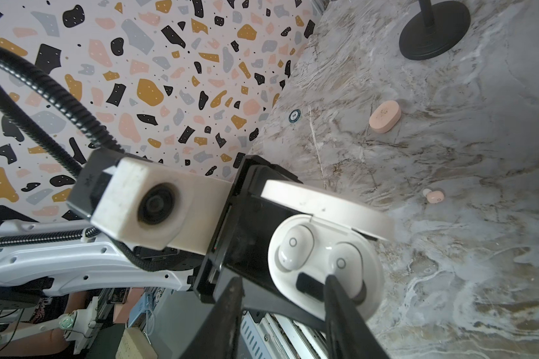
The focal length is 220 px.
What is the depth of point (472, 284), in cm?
26.7
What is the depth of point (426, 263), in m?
0.305
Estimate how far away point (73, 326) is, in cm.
95.1
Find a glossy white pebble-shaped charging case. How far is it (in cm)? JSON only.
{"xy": [322, 236], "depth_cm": 10.9}
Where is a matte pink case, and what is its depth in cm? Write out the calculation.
Location: (384, 116)
Edge pixels: (376, 109), (395, 124)
Apparent span = √((395 - 376)² + (124 - 109)²) = 24 px
True span ≈ 4.4 cm
Distance from the camera = focal length × true span / apparent span = 220 × 4.4 / 24 = 40.3 cm
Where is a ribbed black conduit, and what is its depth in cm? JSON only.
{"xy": [54, 95], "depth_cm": 11.4}
